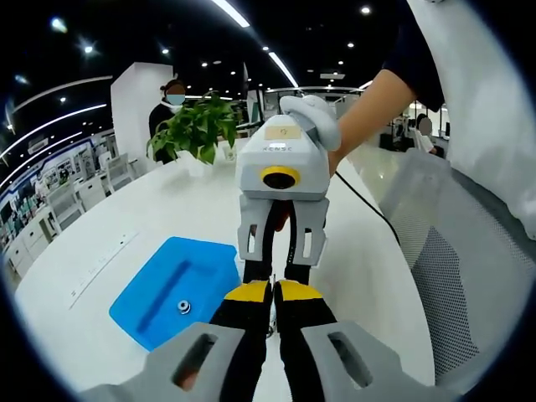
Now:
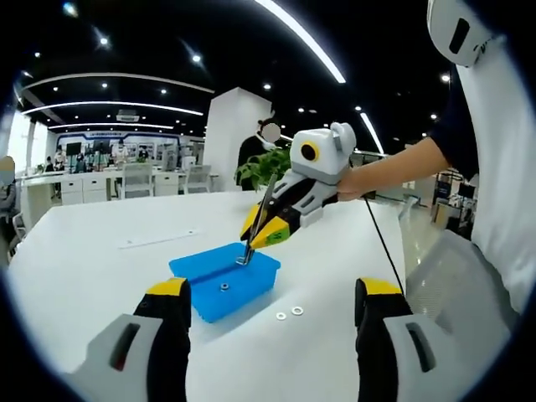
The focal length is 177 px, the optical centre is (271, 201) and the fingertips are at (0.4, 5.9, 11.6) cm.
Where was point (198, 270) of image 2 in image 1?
[146, 299]
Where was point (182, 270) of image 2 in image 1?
[129, 310]
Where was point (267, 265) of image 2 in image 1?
[221, 254]
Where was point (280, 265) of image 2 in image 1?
[235, 249]
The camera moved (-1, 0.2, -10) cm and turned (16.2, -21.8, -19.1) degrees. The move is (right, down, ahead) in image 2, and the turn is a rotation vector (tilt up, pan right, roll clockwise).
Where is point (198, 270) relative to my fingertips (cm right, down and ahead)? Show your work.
Match in image 1: (146, 299)
Lens distortion: large, but it has little effect on this depth
With the camera's turn undone = (146, 299) rotated by (-16.2, 21.8, 19.1) degrees = (186, 308)
Disparity in y = 308 - 270 = 38 px
Pixels from centre = 308 - 201 = 107 px
Depth = (focal length * move down - pixels from centre * move ahead) / disparity = (177 * 0.2 - 107 * (-10)) / 38 = (35.4 - (-1070)) / 38 = 1105.4 / 38 = 29.1 cm
Right of the camera ≈ -13.8 cm
Down from the camera ≈ 13.0 cm
From the fingertips = (right, down, depth) - fingertips = (-13.8, 13.0, 29.1) - (0.4, 5.9, 11.6) = (-14.2, 7.1, 17.5) cm
Is that point where the fingertips would close? no
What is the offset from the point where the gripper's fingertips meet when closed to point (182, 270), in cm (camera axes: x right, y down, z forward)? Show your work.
Match in image 1: (129, 310)
Lens distortion: large, but it has little effect on this depth
With the camera's turn undone = (129, 310) rotated by (-16.2, 21.8, 19.1) degrees = (171, 311)
Disparity in y = 311 - 270 = 41 px
Pixels from centre = 311 - 201 = 110 px
Depth = (focal length * move down - pixels from centre * move ahead) / disparity = (177 * 0.2 - 110 * (-10)) / 41 = (35.4 - (-1100)) / 41 = 1135.4 / 41 = 27.7 cm
Right of the camera ≈ -16.2 cm
Down from the camera ≈ 12.8 cm
From the fingertips = (right, down, depth) - fingertips = (-16.2, 12.8, 27.7) - (0.4, 5.9, 11.6) = (-16.6, 6.9, 16.1) cm
Is that point where the fingertips would close? no
